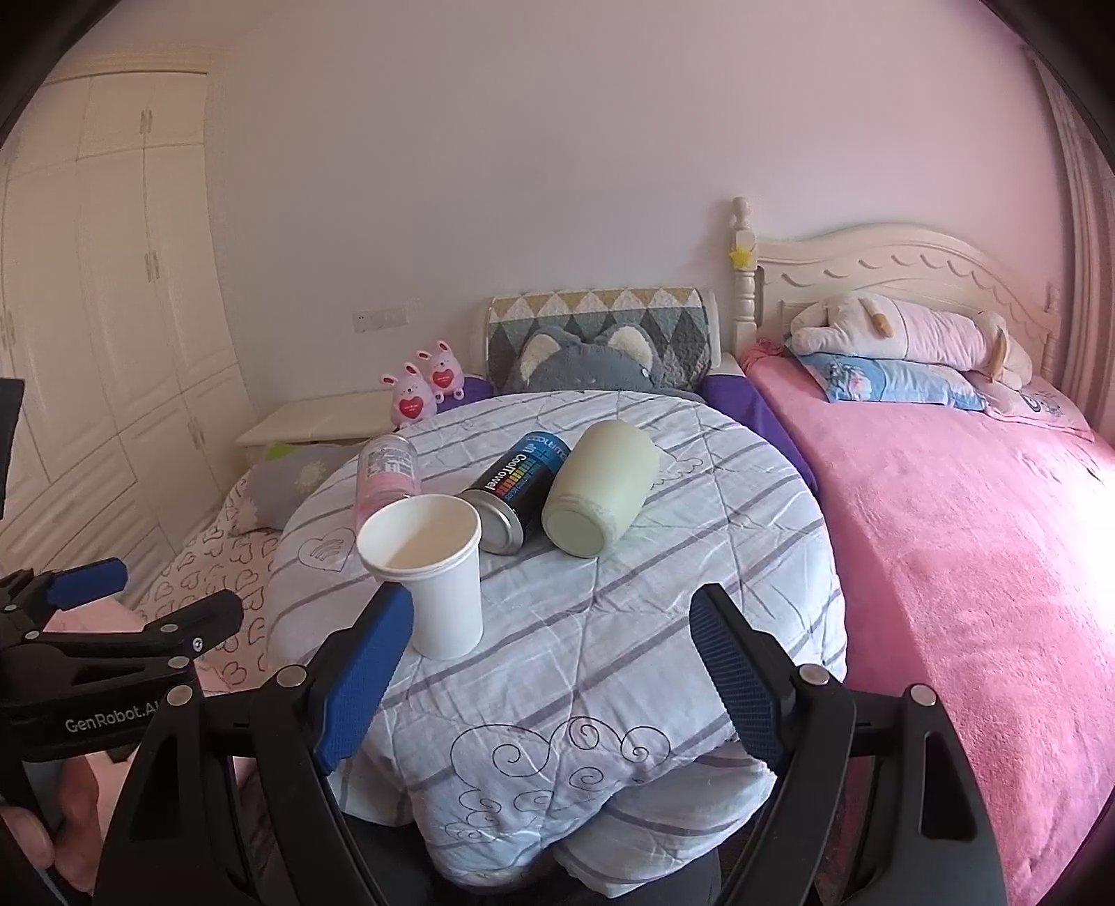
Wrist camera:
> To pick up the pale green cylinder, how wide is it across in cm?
6.9 centimeters.
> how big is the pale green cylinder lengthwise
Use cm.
12.1 centimeters.
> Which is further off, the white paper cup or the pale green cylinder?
The pale green cylinder.
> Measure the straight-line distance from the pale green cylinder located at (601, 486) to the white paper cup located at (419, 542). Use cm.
13.9 centimeters.
